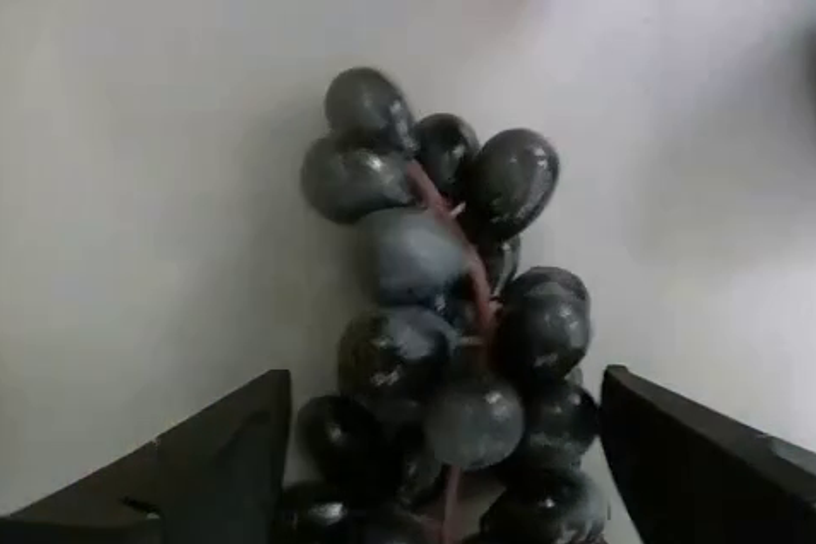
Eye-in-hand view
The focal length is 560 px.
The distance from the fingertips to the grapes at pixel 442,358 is 1.4 cm.
